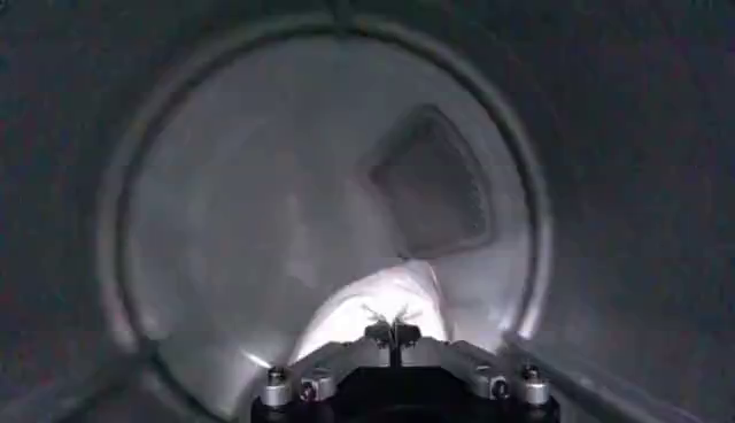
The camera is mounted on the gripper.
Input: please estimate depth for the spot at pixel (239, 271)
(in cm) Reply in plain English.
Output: The spot at pixel (239, 271) sits 58.1 cm from the camera.
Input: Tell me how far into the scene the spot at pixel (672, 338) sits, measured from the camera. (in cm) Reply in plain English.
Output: The spot at pixel (672, 338) lies at roughly 40.5 cm from the camera.
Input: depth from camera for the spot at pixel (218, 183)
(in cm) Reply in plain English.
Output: From the viewpoint of this photo, the spot at pixel (218, 183) is 57.7 cm away.
